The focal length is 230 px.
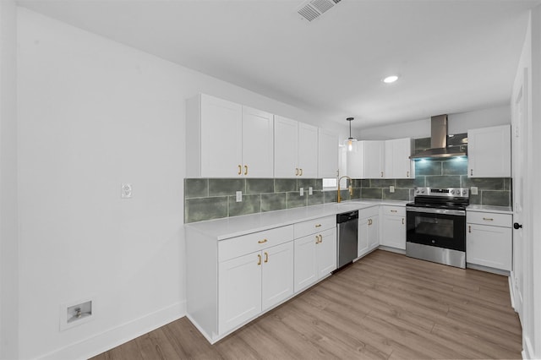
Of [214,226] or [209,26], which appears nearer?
[209,26]

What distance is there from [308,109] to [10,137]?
11.6 ft

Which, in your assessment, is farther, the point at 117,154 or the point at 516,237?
the point at 516,237

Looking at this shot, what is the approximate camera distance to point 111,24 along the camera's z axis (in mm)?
1793

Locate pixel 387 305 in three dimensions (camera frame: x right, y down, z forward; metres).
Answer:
(1.29, 1.38, 2.54)

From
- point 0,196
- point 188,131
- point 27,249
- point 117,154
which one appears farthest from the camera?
point 188,131

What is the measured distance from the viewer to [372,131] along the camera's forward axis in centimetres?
542

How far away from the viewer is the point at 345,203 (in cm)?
461

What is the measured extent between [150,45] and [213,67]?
60cm

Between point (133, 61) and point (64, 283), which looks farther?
point (133, 61)

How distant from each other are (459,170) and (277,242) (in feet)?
12.7

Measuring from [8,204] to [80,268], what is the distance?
26.6 inches

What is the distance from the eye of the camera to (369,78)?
272cm

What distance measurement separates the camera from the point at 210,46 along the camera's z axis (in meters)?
2.08

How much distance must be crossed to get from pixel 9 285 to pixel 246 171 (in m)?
1.95

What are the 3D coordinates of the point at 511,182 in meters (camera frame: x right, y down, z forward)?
(3.93, 0.05, 3.75)

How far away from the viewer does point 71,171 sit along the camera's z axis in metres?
1.80

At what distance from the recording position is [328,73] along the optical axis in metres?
2.62

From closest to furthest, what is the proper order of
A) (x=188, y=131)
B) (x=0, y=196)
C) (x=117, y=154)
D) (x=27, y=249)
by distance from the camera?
(x=0, y=196) < (x=27, y=249) < (x=117, y=154) < (x=188, y=131)

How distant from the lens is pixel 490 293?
2.79 m

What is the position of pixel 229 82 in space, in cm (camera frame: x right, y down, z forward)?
(-50, -120, 282)

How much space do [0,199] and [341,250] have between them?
3.49 m

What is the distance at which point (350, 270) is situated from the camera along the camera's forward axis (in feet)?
11.5
